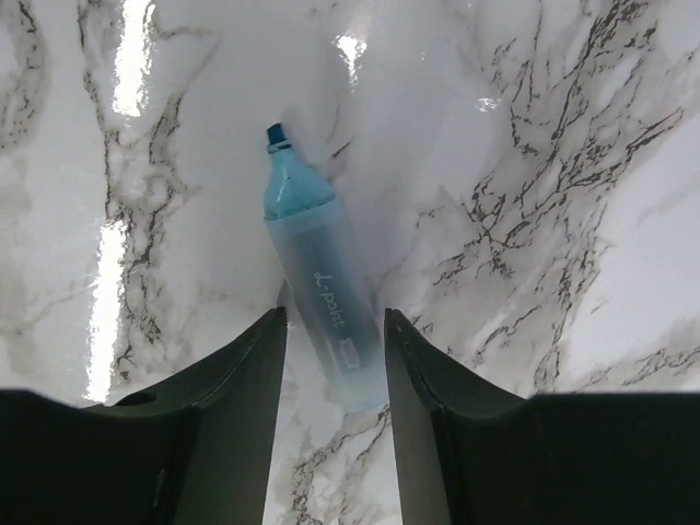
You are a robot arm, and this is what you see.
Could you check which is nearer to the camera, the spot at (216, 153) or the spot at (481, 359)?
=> spot at (216, 153)
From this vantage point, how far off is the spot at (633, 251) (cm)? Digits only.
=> 16.0
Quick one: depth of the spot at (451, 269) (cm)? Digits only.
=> 15.4
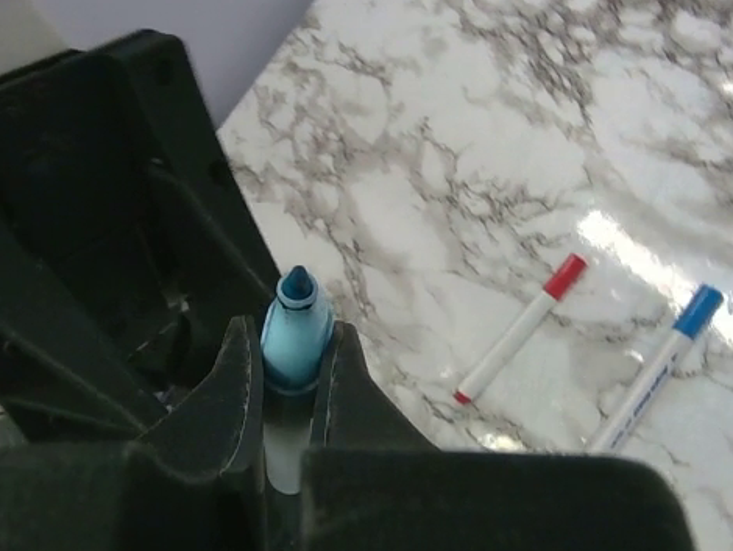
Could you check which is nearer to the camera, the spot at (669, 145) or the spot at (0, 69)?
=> spot at (0, 69)
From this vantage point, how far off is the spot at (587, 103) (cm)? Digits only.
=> 43.5
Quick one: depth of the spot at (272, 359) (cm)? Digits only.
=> 11.6
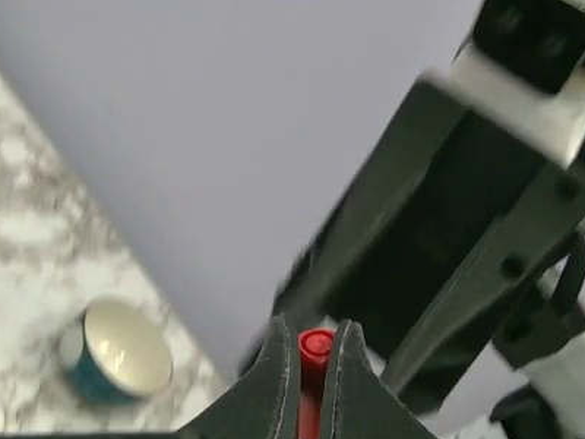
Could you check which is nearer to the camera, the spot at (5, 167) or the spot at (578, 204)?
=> spot at (578, 204)
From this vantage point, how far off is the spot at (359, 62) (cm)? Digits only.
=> 74.7
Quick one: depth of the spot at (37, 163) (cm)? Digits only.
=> 76.8
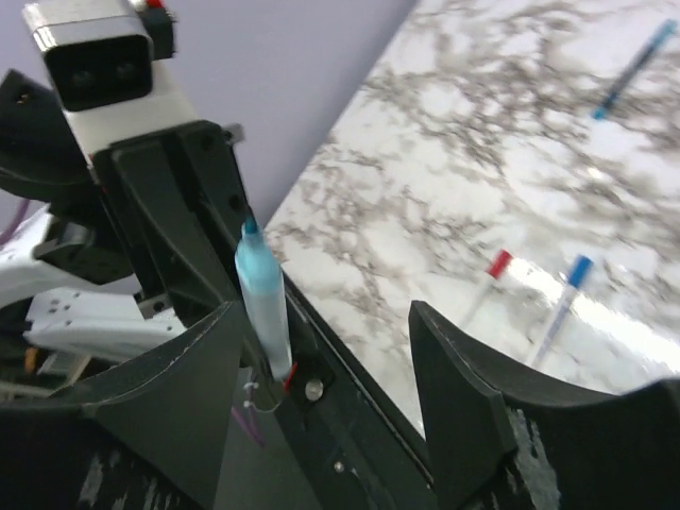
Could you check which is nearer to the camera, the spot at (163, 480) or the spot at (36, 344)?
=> spot at (163, 480)
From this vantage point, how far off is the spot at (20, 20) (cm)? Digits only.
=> 51.3
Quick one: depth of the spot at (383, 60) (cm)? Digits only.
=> 73.6
